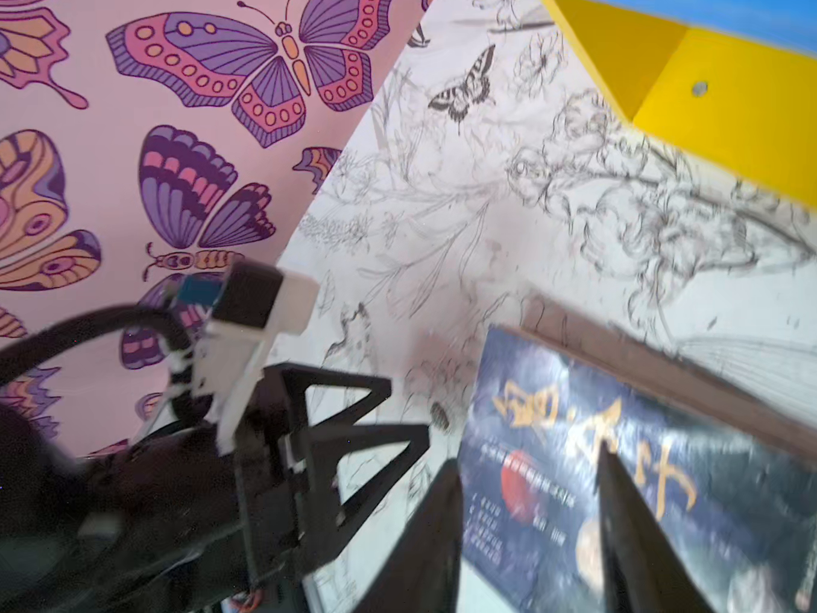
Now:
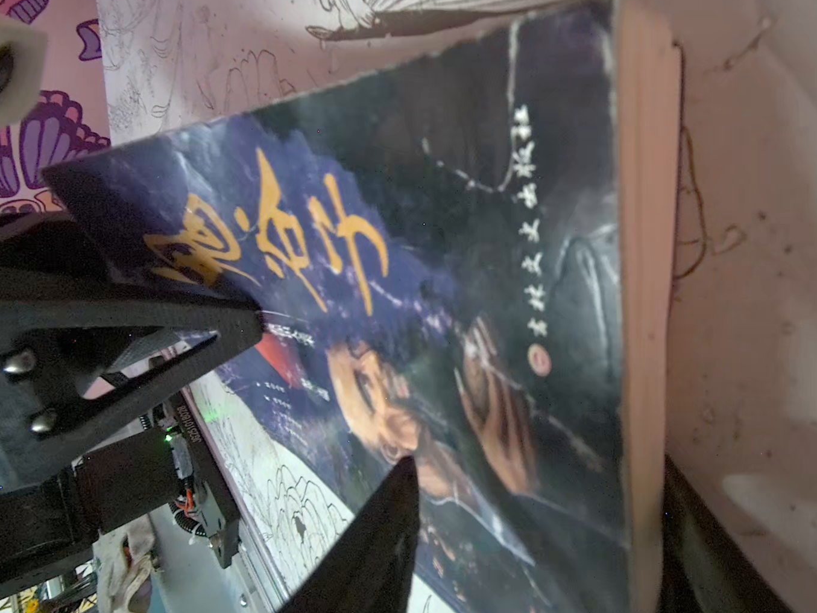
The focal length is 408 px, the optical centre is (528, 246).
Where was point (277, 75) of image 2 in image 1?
[563, 327]
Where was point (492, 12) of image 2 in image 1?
[771, 408]
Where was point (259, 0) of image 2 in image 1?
[565, 279]
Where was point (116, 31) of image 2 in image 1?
[359, 181]
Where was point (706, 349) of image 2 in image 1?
out of view
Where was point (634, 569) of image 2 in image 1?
out of view
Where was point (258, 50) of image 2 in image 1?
[550, 303]
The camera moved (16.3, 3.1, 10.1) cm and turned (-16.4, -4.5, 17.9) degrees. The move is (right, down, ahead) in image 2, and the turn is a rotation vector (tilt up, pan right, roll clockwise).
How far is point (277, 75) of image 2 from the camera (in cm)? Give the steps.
Same point in image 1: (563, 327)
Lens distortion: small, but non-square pixels can throw off triangulation
Depth by eye ≈ 18.4 cm
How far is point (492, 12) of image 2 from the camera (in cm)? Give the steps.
Same point in image 1: (771, 408)
Lens distortion: small, but non-square pixels can throw off triangulation
Depth by eye ≈ 10.7 cm
